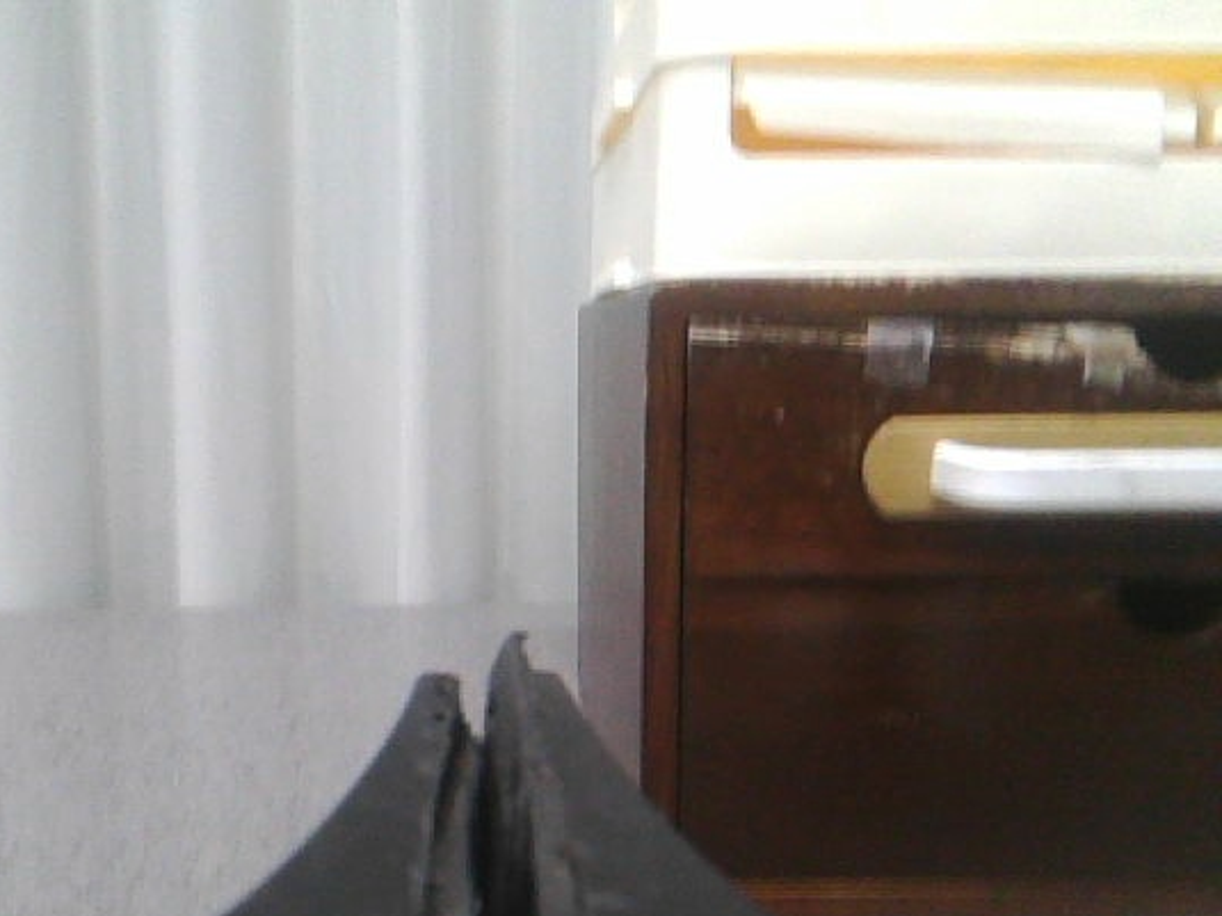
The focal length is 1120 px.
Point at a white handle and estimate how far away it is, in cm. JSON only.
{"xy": [976, 478], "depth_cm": 33.2}
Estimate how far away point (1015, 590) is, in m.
0.362
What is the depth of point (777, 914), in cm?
37.8
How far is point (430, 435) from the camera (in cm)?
79.3
